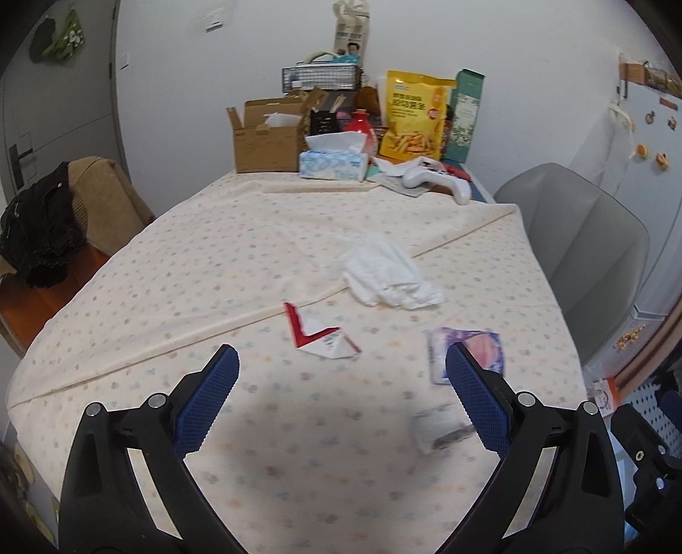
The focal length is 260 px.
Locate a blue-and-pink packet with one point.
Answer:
[485,349]

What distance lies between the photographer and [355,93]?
74.3cm

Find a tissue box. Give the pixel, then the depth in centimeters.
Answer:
[335, 160], 50.5 centimeters

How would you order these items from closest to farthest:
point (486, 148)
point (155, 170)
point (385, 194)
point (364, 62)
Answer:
point (385, 194) < point (364, 62) < point (486, 148) < point (155, 170)

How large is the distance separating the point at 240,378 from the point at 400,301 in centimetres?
17.1

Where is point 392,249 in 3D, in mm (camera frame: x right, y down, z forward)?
(55, -25, 272)

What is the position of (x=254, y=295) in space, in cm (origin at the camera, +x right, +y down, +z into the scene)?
(-9.3, 2.5, 27.4)

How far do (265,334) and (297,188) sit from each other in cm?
32.6

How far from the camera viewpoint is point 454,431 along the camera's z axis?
0.170 meters

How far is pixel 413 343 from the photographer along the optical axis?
24.0 cm

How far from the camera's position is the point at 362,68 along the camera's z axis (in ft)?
2.435

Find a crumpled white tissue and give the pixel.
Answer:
(390, 277)

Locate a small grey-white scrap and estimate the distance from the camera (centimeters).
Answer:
(439,428), 17.3 centimeters

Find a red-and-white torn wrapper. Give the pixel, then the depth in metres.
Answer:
[320,335], 0.241 metres

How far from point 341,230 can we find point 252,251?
0.133 metres

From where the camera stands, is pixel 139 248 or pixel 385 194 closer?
pixel 139 248

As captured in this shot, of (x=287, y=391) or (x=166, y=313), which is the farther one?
(x=166, y=313)

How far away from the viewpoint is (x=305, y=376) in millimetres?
208

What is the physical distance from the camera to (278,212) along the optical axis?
1.337 feet

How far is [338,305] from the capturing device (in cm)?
27.3

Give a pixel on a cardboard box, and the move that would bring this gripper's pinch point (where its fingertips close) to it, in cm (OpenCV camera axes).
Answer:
(267,136), offset (-16.9, -34.7, 39.5)

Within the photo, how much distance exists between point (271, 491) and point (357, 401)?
3.99 inches

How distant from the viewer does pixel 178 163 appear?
1119 millimetres
